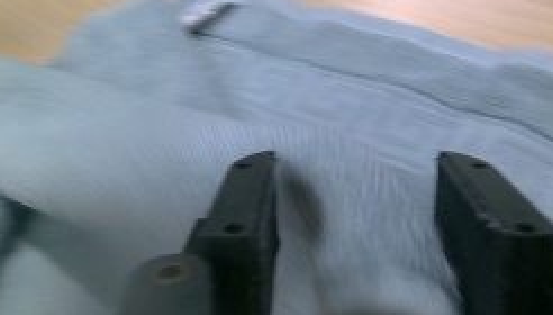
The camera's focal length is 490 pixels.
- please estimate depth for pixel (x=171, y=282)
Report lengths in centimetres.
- Approx. 6.7 centimetres
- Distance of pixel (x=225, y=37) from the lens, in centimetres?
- Approx. 30.4 centimetres
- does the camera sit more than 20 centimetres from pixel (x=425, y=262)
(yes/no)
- No
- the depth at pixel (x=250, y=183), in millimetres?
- Approx. 92 millimetres
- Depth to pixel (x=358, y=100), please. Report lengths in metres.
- Approx. 0.240 metres
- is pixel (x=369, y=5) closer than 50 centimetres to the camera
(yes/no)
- Yes
